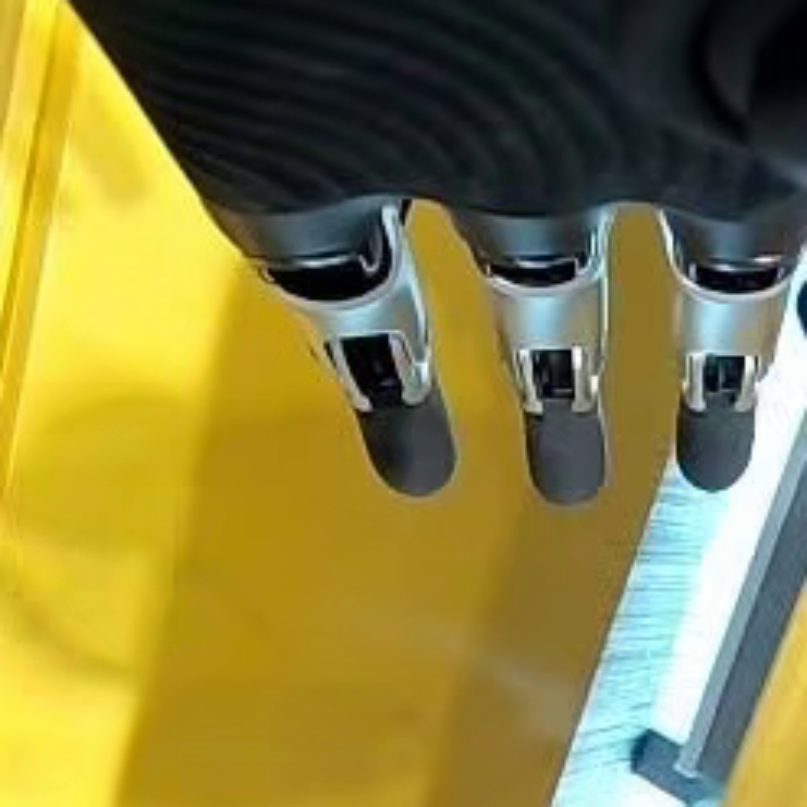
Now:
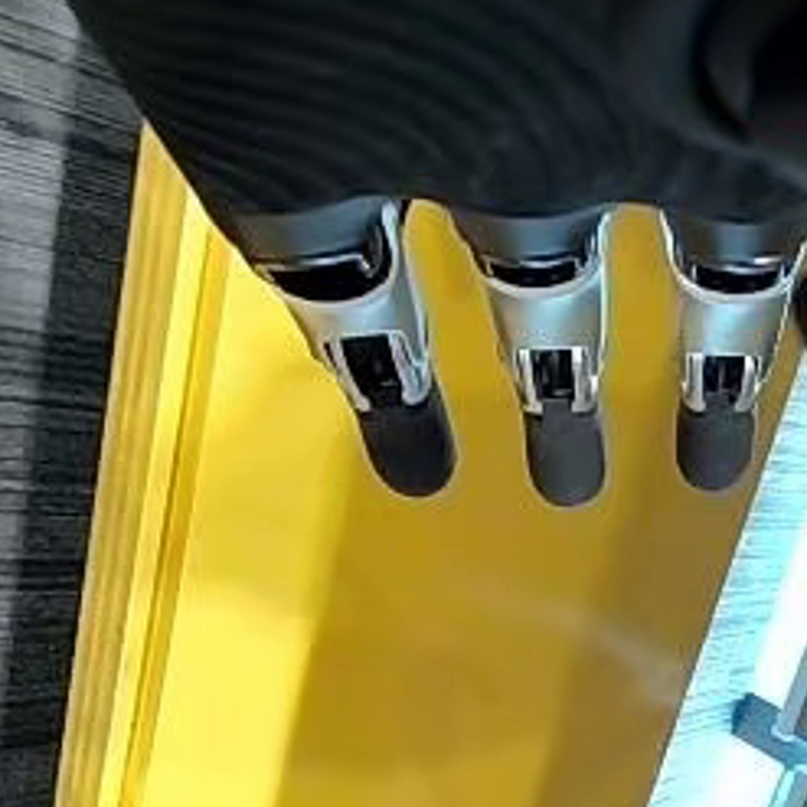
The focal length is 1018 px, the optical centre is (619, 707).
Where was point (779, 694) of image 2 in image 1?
[680, 730]
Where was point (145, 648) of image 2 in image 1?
out of view
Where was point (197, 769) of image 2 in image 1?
[13, 804]
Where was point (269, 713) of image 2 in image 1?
[101, 743]
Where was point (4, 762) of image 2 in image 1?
out of view
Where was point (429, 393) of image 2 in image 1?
on the gripper
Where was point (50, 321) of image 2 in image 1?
out of view
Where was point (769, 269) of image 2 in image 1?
on the gripper
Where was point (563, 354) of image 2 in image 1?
on the gripper
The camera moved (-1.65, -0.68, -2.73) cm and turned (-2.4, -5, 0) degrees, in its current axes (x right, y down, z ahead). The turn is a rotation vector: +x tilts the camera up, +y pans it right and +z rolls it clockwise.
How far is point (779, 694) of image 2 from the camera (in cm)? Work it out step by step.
Match in image 1: (680, 730)
Lens distortion: small
Corrected for the turn = (680, 730) rotated by (2.4, 5, 0) degrees = (770, 687)
Shift in x = 770 - 779 = -9 px, too small to triangulate
Depth by eye ≈ 112.8 cm
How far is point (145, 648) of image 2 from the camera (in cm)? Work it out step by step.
Match in image 1: out of view, so can't triangulate
Depth by eye ≈ 42.2 cm
